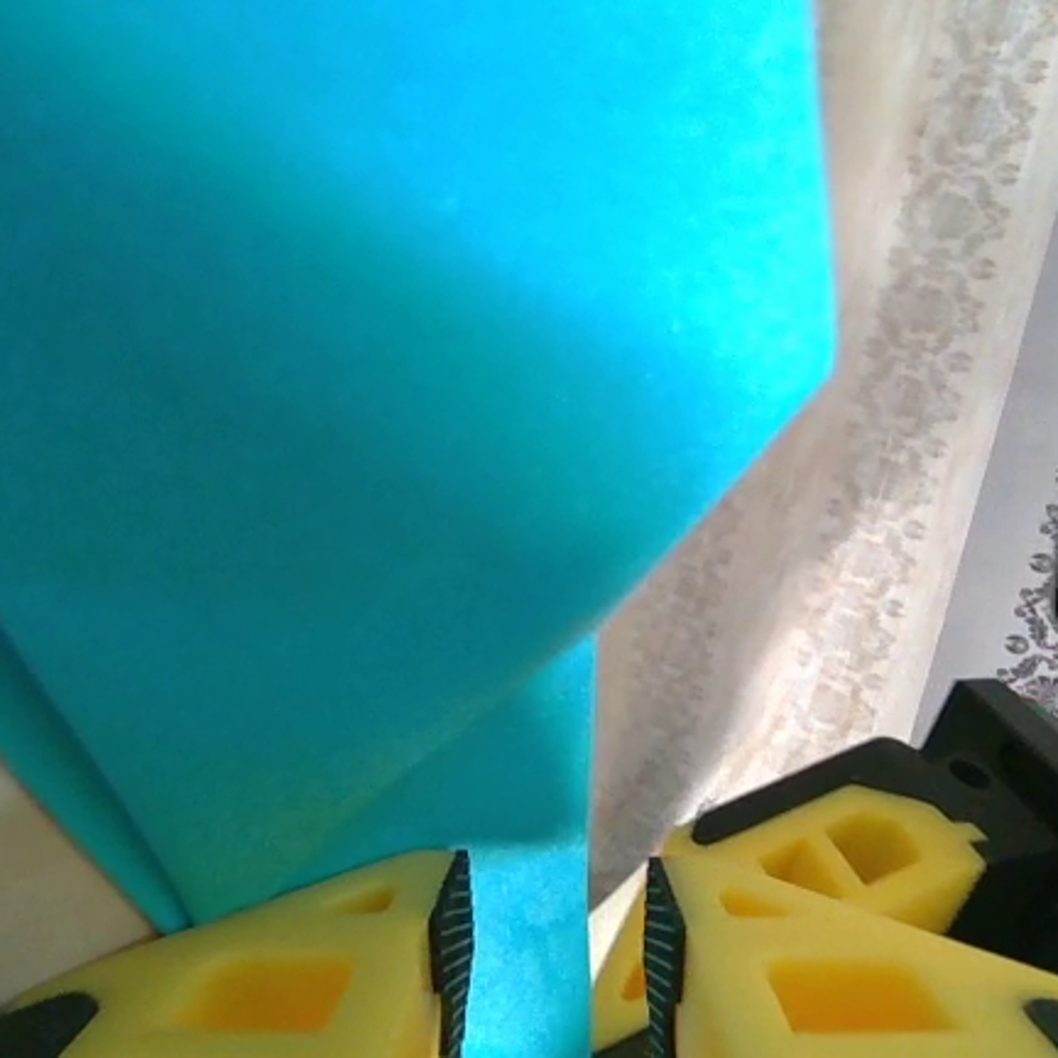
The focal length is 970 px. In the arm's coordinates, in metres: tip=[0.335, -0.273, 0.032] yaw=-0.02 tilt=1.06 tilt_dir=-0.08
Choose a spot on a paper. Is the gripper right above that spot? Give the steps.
Paper: at (319, 368)
Spot straight below the gripper: (511, 877)
Error right in the image ~ -0.011 m
Error up in the image ~ 0.054 m
Image right, in the arm's axes = (cos(yaw), sin(yaw)) = (cos(-0.02), sin(-0.02)) = (1.000, -0.020)
Image up, in the arm's axes = (-sin(yaw), cos(yaw)) = (0.020, 1.000)
Move = error right * image right + error up * image up = -0.011 * (1.000, -0.020) + 0.054 * (0.020, 1.000) = (-0.010, 0.054) m
Goal = tip + move = (0.335, -0.273) + (-0.010, 0.054) = (0.325, -0.219) m
Length of the move = sqrt((-0.010)**2 + 0.054**2) = 0.055 m
Lined up (within 0.02 m)? 0.055 >= 0.02, so no
